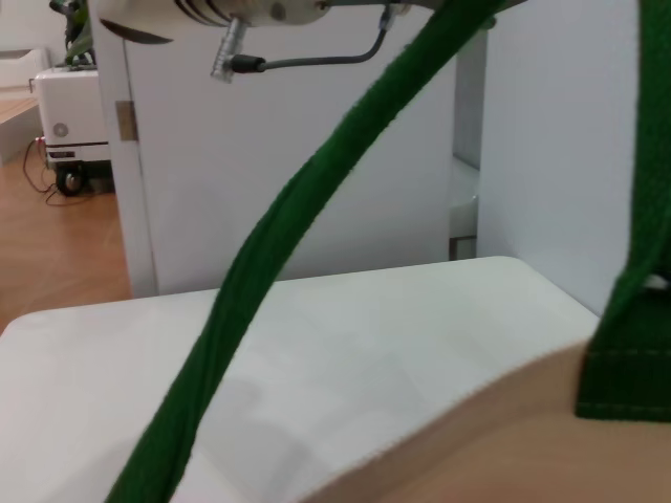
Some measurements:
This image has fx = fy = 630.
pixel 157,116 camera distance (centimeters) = 70.5
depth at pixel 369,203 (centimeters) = 82.2
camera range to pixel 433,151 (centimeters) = 82.1
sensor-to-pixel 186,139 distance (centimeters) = 72.1
